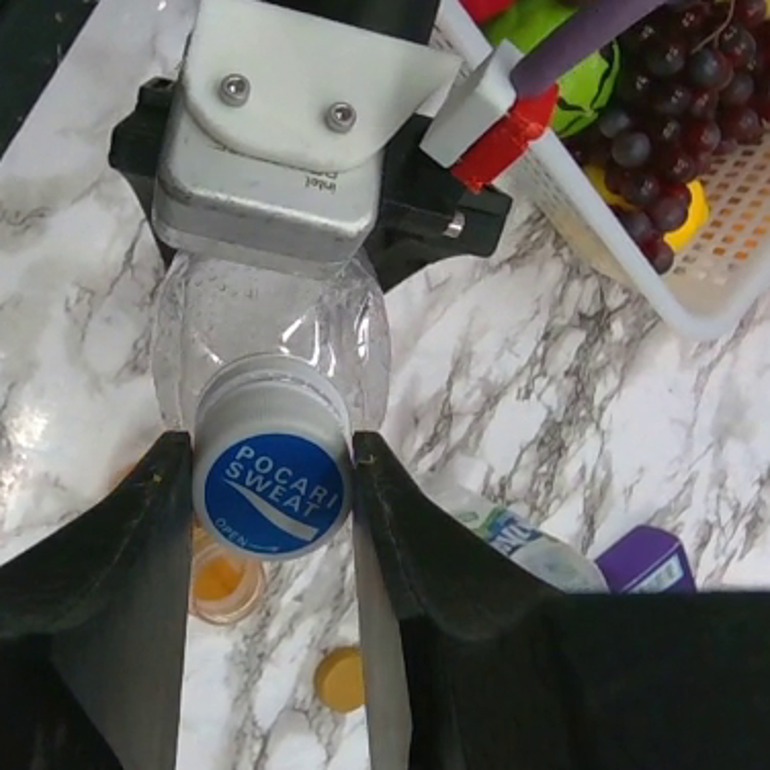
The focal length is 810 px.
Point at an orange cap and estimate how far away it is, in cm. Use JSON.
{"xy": [343, 678], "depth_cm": 50.7}
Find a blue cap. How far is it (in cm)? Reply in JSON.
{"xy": [273, 494], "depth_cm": 13.8}
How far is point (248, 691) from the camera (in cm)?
49.2
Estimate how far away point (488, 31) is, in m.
0.441
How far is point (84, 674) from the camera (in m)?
0.063
